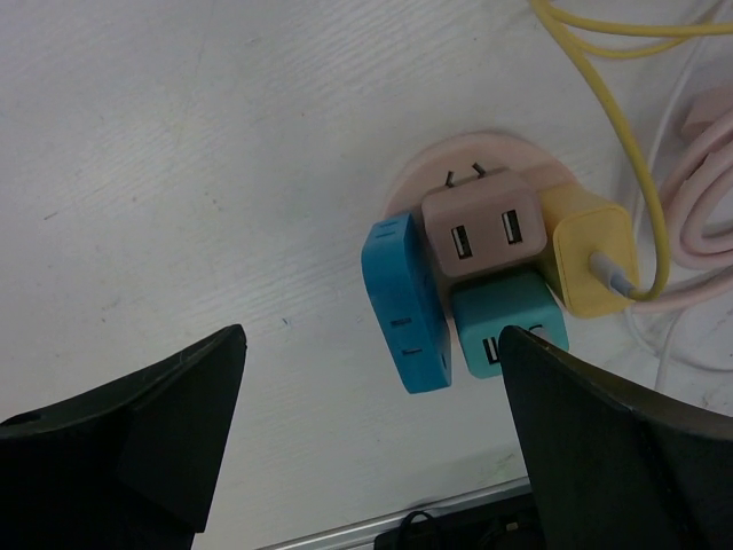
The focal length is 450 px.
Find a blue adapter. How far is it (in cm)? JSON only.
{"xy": [397, 275], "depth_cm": 15.4}
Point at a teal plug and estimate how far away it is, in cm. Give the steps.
Pixel: (515, 298)
Opposite edges: (460, 339), (557, 306)
Apparent size = √((557 − 460)² + (339 − 306)²) = 102 px
Real size ≈ 3.9 cm
Distance from the camera = focal length × real size ÷ apparent size = 450 × 3.9 ÷ 102 = 17.2 cm
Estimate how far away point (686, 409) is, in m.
0.080
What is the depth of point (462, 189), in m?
0.175
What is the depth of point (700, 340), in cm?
24.8
